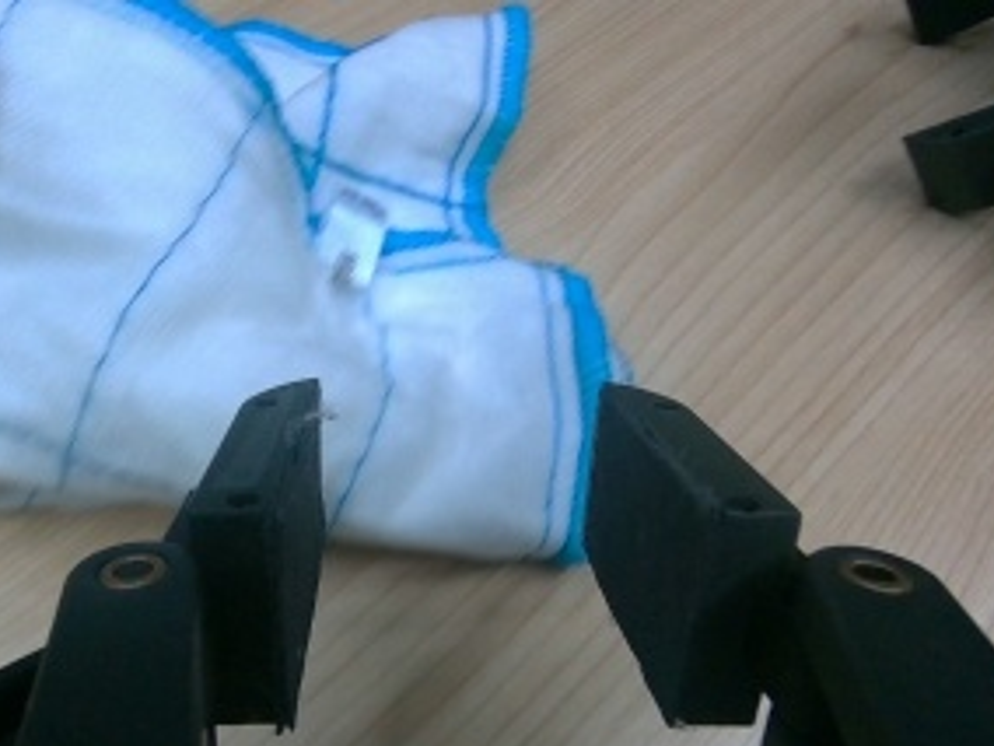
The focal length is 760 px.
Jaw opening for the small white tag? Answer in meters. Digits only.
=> 0.013
